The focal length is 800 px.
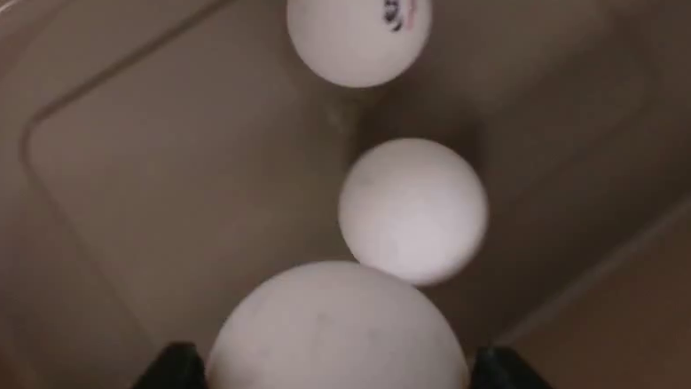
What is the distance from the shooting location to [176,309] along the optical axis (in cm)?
24.0

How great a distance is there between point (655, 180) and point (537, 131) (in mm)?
42

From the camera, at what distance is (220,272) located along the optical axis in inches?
9.56

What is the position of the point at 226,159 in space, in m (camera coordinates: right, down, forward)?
(-0.037, -0.011, 0.247)

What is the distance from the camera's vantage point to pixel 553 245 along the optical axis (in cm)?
25.9

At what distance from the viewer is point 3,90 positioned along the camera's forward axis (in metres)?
0.239

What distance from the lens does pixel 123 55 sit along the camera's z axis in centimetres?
24.6

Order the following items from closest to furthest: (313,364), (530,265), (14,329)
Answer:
1. (313,364)
2. (14,329)
3. (530,265)

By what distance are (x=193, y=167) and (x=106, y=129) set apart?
29 mm

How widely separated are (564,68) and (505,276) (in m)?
0.072

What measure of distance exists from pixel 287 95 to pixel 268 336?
0.499ft

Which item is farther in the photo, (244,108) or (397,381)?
(244,108)

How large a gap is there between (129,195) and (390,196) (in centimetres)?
8.1

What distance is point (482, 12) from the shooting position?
10.45 inches

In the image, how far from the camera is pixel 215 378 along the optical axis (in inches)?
4.40

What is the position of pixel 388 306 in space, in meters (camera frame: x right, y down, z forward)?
(0.006, 0.016, 0.113)

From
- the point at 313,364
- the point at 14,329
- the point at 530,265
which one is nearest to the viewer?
the point at 313,364

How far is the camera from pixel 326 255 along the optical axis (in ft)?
0.814

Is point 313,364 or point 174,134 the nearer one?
point 313,364

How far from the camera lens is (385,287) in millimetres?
116

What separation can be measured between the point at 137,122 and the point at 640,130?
163 mm

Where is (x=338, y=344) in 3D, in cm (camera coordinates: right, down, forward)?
(-0.1, 2.0, 10.7)
